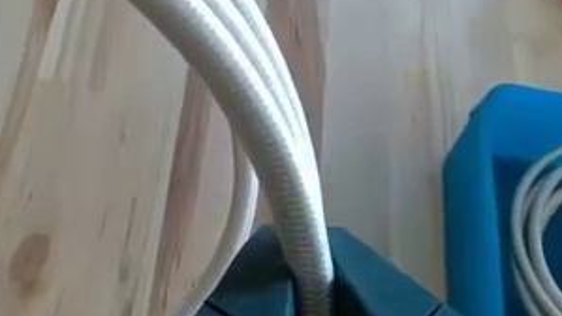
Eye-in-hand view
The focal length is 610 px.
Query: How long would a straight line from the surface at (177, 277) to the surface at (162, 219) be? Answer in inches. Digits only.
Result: 1.3
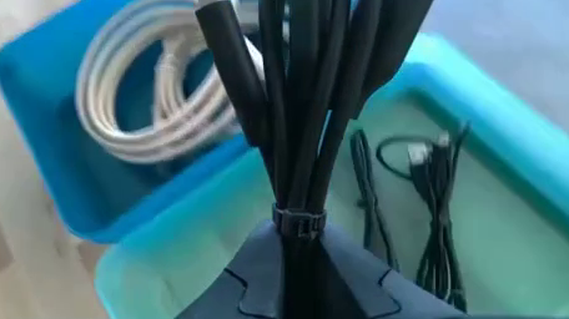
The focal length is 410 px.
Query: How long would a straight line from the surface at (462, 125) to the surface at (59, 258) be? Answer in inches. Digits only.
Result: 12.2
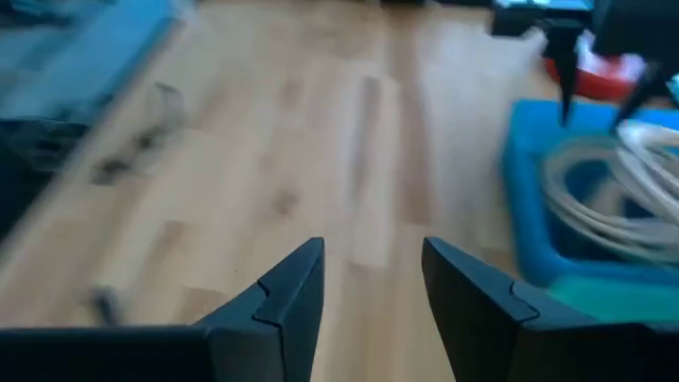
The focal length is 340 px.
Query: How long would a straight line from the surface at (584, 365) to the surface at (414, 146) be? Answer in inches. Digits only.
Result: 14.9
